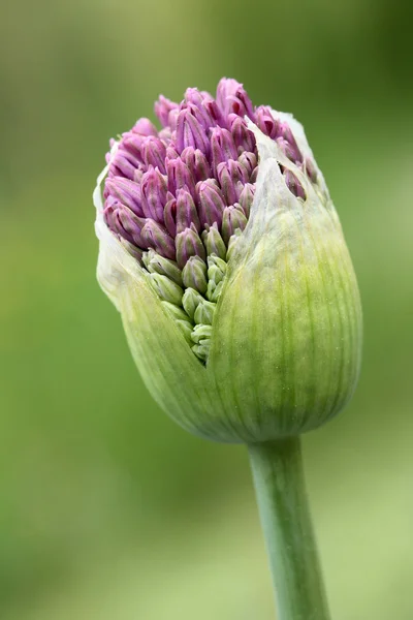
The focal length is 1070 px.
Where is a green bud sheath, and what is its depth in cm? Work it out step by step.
Pixel: (252, 314)
Endpoints: (199, 432), (302, 128)
Span in pixels = √((302 - 199)² + (432 - 128)²) = 321 px
True span ≈ 4.4 cm
Depth = focal length × true span / span in pixels = 1070 × 4.4 / 321 = 14.7 cm
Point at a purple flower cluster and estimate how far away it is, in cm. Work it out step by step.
Pixel: (191, 174)
Endpoints: (119, 236), (267, 107)
Span in pixels = √((267 - 119)² + (236 - 107)²) = 196 px
True span ≈ 2.7 cm
Depth = focal length × true span / span in pixels = 1070 × 2.7 / 196 = 14.7 cm
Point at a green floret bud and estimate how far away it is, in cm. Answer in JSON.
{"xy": [195, 274], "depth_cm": 14.5}
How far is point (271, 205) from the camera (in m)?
0.144
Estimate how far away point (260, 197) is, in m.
0.143
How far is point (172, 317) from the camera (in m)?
0.146
